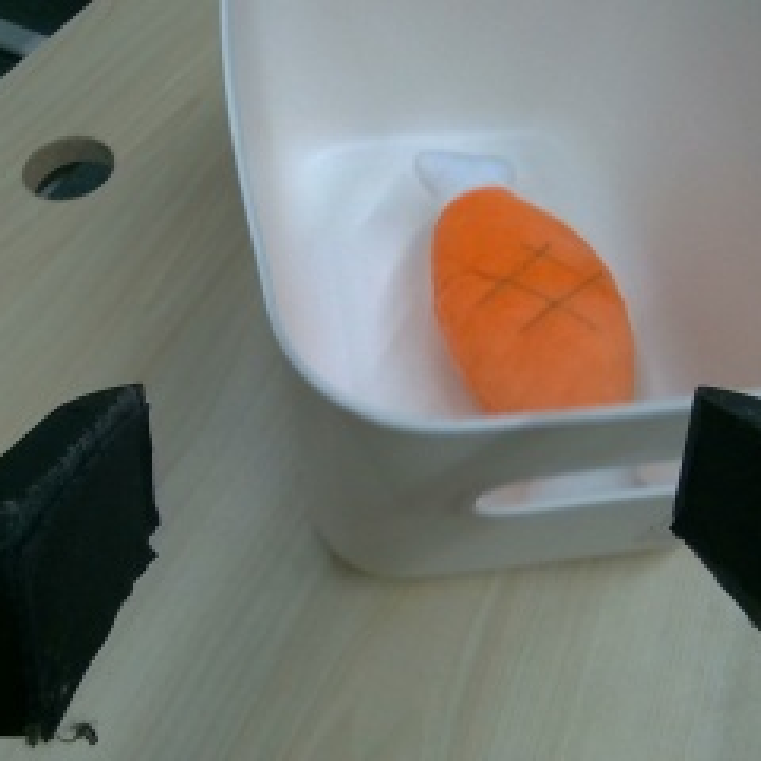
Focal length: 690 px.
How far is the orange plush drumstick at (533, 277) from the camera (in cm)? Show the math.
Actual size ≈ 7.6 cm
Endpoints: (436, 288), (606, 269)
Apparent size = sqrt((606 - 436)^2 + (288 - 269)^2) = 171 px
Depth = focal length * actual size / apparent size = 690 * 7.6 / 171 = 30.7 cm
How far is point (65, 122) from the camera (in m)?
0.390
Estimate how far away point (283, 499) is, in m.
0.283
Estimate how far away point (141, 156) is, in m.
0.378
